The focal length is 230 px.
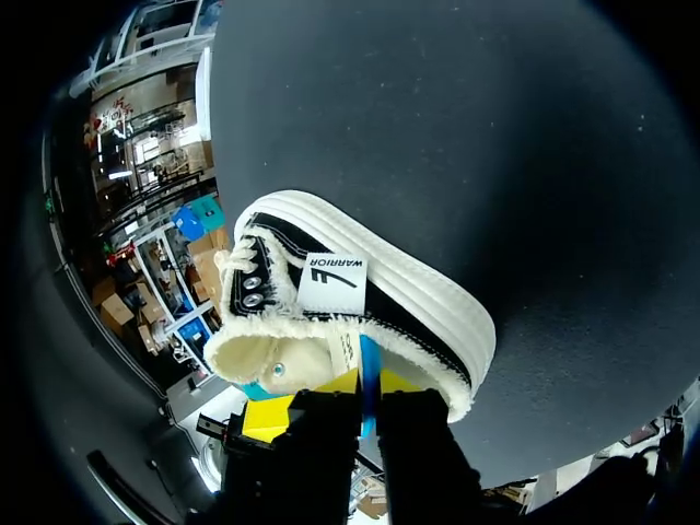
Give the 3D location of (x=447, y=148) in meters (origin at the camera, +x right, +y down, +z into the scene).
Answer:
(0.040, -0.063, 0.093)

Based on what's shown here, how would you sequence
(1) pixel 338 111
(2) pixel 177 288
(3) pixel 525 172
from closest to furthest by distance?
(3) pixel 525 172, (1) pixel 338 111, (2) pixel 177 288

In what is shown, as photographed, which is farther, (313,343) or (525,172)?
(313,343)

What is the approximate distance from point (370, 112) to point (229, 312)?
0.446ft

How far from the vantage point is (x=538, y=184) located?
71 mm

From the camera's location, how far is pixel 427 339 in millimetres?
106

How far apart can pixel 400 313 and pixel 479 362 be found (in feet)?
0.170

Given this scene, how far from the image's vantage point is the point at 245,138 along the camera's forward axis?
219mm

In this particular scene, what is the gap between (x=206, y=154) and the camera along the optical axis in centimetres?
127.5

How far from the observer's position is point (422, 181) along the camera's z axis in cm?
11.2

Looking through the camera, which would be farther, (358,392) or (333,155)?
(333,155)

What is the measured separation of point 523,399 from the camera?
0.395ft

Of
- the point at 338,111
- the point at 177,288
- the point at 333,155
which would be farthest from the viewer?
the point at 177,288

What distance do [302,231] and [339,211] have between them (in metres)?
0.032

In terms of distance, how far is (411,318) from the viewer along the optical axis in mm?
110

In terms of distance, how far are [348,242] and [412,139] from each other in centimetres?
7.2

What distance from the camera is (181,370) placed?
2.580 metres

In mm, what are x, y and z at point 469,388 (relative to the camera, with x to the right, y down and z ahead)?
(54, 56, 100)

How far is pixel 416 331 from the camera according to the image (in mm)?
108

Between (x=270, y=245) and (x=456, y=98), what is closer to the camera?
(x=456, y=98)

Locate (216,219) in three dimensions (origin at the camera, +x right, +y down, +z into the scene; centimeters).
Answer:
(-88.1, -35.3, 112.3)

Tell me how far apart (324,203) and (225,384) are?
3962 mm

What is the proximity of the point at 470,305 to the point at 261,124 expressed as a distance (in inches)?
9.91
